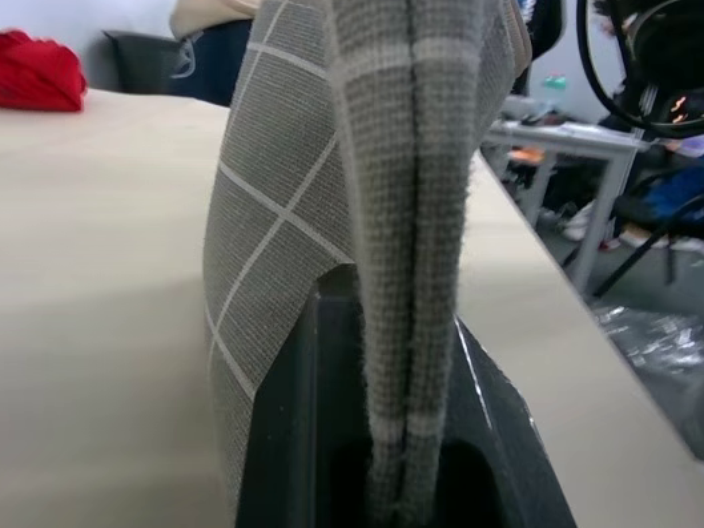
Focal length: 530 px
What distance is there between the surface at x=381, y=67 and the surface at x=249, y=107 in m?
0.082 metres
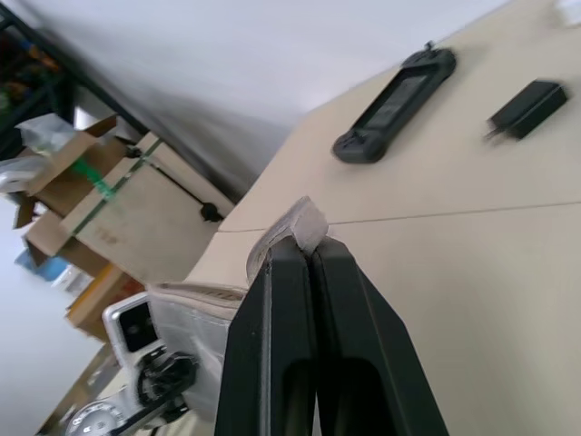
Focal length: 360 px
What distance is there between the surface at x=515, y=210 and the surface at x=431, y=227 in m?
0.073 metres
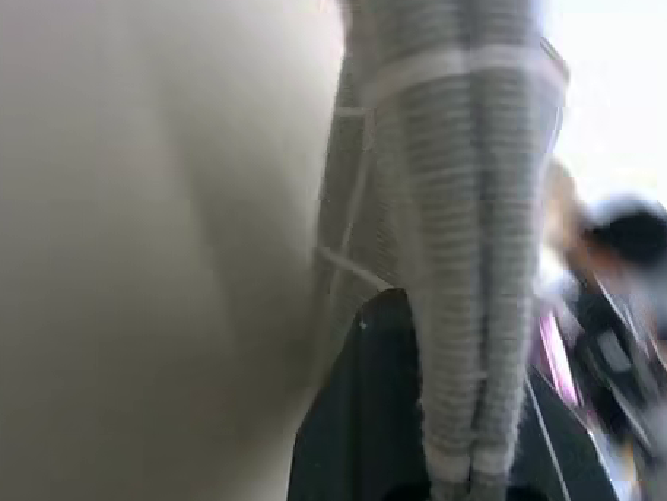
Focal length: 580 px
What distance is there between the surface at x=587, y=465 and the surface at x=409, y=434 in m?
0.019 metres
